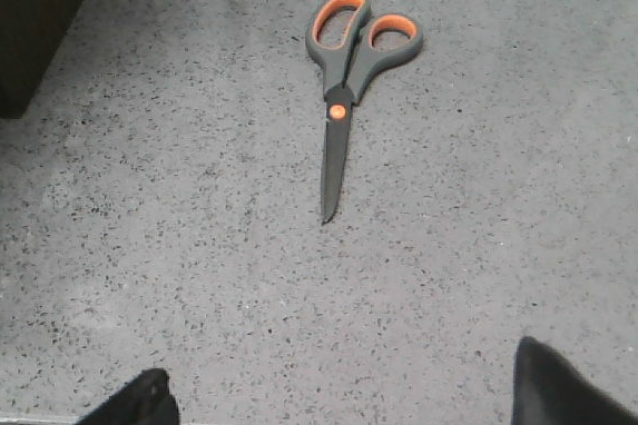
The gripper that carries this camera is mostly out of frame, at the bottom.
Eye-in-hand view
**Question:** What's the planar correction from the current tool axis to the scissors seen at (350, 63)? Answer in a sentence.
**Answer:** The gripper should go 0.1 inches to the right and 2.4 inches up.

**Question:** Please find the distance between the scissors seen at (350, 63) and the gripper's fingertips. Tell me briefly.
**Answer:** My estimate: 11.9 inches.

